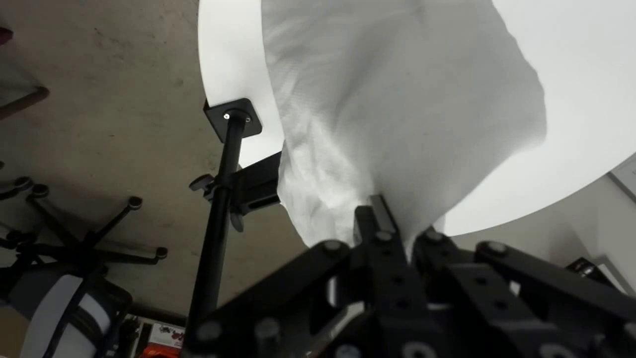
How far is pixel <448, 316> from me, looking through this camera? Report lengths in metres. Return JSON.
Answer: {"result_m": 0.09}
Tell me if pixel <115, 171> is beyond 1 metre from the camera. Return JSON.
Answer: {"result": true}
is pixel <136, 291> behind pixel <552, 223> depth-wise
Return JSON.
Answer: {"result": true}
